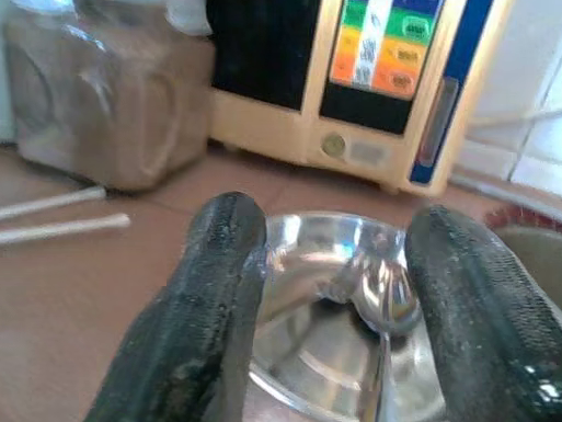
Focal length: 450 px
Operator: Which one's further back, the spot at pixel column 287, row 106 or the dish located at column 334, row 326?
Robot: the spot at pixel column 287, row 106
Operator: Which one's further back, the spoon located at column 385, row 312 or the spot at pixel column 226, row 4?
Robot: the spot at pixel column 226, row 4
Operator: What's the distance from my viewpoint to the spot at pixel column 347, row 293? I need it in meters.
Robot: 0.262 m
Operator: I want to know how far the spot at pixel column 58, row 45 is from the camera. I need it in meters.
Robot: 0.275 m
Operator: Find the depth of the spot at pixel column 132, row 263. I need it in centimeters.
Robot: 26.8 cm
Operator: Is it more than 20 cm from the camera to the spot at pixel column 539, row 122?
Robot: yep
